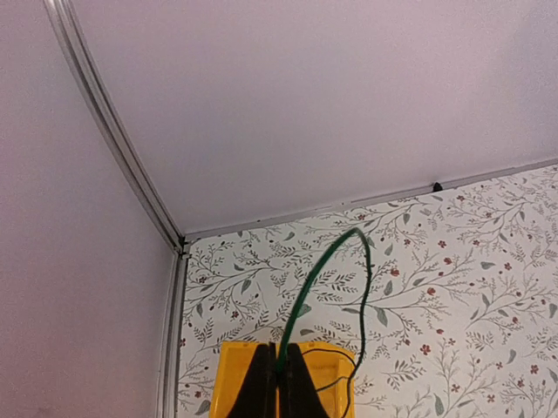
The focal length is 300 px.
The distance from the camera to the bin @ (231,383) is 35.0 cm.
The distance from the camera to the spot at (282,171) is 57.7 cm.
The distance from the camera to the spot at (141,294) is 48.7 cm.
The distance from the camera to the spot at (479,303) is 39.9 cm.
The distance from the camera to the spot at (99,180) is 42.9 cm.
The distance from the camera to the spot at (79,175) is 37.7 cm.
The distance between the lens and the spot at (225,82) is 44.5 cm.
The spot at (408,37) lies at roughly 40.8 cm from the camera.
